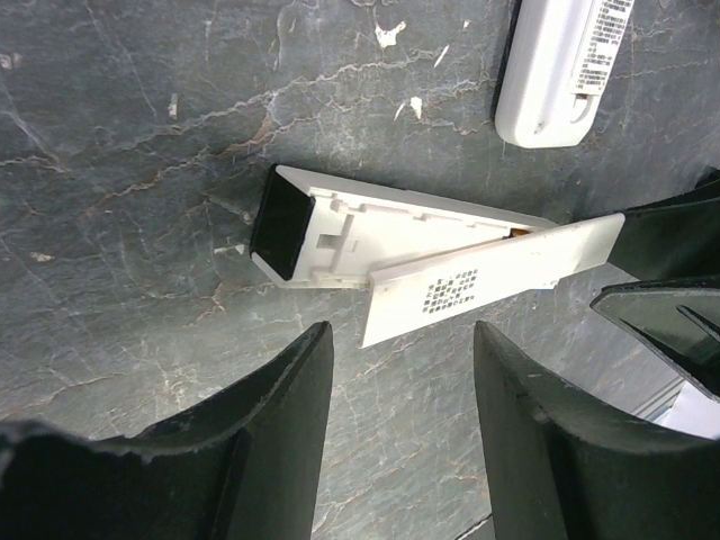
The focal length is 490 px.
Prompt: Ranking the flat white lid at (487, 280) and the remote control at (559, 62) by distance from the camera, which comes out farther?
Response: flat white lid

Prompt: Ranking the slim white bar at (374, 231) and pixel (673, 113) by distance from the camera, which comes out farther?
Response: pixel (673, 113)

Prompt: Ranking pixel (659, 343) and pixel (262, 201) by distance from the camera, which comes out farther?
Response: pixel (659, 343)

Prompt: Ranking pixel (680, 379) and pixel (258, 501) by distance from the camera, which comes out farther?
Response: pixel (680, 379)

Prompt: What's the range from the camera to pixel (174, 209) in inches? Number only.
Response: 5.1

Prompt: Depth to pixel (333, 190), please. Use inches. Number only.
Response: 5.1

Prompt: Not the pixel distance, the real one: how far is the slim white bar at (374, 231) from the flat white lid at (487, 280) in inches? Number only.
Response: 2.5

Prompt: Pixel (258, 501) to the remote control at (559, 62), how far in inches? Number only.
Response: 6.2

